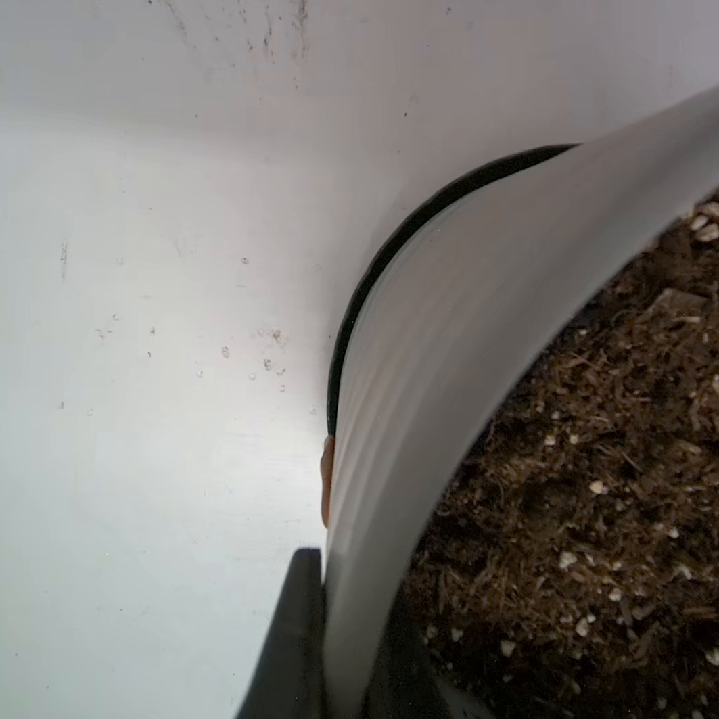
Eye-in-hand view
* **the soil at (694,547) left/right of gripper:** Right.
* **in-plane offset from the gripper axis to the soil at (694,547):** 10.8 centimeters to the right, 3.6 centimeters down.
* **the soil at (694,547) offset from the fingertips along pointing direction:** 3.2 centimeters.
